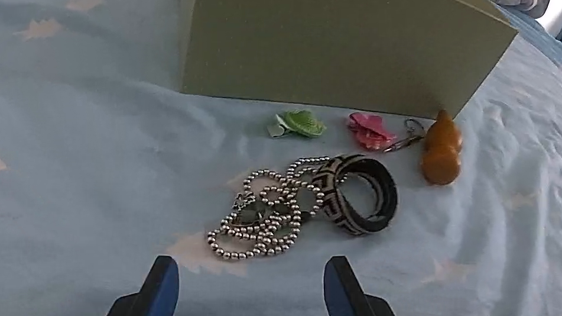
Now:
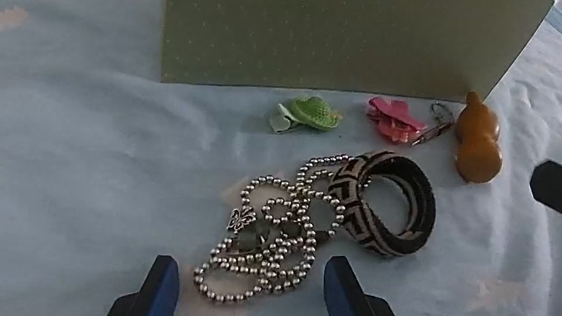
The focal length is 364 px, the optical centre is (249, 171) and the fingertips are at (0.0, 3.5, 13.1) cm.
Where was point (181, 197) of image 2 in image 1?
[196, 184]
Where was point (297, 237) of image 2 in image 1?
[286, 214]
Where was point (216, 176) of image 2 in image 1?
[224, 169]
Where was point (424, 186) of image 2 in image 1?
[388, 182]
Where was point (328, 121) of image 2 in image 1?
[314, 130]
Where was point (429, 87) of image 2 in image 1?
[405, 104]
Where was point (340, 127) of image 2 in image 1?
[324, 135]
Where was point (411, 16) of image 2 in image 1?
[387, 47]
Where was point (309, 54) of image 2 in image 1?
[302, 75]
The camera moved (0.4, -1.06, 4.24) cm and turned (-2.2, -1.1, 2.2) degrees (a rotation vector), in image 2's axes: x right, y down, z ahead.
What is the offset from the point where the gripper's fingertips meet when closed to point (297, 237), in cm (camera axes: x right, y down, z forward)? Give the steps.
In image 1: (286, 214)
Lens distortion: small
Corrected for the turn = (286, 214) rotated by (2.2, 1.1, -2.2) degrees = (294, 198)
Disparity in y = 198 − 237 = -39 px
Pixels from centre = 198 − 171 = 27 px
Depth = (focal length × move down − pixels from centre × move ahead) ÷ disparity = (364 × (-1.06) − 27 × 4.24) ÷ (-39) = (-385.84 − 114.48) ÷ (-39) = -500.32 ÷ (-39) = 12.8 cm
Right of the camera = (x − centre x) × depth ÷ focal length = (297 − 249) × 12.8 ÷ 364 = 1.7 cm
Down from the camera = (y − centre y) × depth ÷ focal length = (237 − 171) × 12.8 ÷ 364 = 2.3 cm
From the fingertips = (right, down, depth) − fingertips = (1.7, 2.3, 12.8) − (0.0, 3.5, 13.1) = (1.7, -1.2, -0.3) cm
Would closing now pinch that exact spot? maybe
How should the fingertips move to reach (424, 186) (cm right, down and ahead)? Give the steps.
In image 1: (388, 182)
Lens distortion: too large to triangulate
Depth ≈ 14.8 cm
Right of the camera ≈ 7.7 cm
Down from the camera ≈ 0.6 cm
From the fingertips = (right, down, depth) − fingertips = (7.7, 0.6, 14.8) − (0.0, 3.5, 13.1) = (7.7, -2.9, 1.7) cm
Would closing now pinch that exact spot? no
